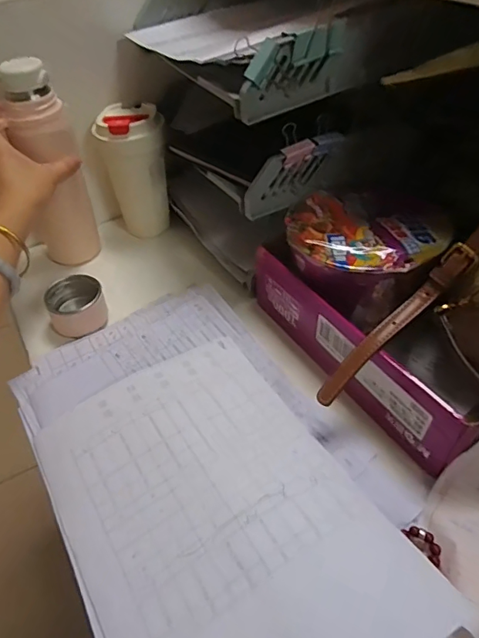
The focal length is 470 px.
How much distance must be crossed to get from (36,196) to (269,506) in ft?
1.181

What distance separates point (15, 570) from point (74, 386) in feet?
2.663

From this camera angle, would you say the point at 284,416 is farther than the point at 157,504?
Yes

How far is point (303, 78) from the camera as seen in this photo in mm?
420

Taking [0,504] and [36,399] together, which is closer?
[36,399]

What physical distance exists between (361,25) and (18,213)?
34.9 centimetres

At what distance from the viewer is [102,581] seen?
1.062 ft

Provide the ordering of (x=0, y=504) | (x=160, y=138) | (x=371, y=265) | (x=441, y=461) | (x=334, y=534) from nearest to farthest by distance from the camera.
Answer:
1. (x=334, y=534)
2. (x=441, y=461)
3. (x=371, y=265)
4. (x=160, y=138)
5. (x=0, y=504)

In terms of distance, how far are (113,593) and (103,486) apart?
3.14 inches

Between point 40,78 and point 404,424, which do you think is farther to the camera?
point 40,78

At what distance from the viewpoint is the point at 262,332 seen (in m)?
0.503

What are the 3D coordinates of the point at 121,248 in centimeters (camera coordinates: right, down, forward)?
(-16.0, -9.4, 62.3)

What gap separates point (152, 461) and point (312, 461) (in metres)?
0.129

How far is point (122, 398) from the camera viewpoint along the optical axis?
42.5cm

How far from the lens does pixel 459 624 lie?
295 millimetres

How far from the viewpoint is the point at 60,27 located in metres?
0.526

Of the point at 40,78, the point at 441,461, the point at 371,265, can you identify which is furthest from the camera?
the point at 40,78

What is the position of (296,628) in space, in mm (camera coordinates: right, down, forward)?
(35, 195, 294)

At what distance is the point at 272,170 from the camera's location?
464 mm

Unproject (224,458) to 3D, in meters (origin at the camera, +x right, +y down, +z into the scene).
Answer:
(-0.013, 0.113, 0.375)

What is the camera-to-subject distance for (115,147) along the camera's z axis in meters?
0.538

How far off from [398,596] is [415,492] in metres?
0.091

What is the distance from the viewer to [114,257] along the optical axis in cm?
61.5
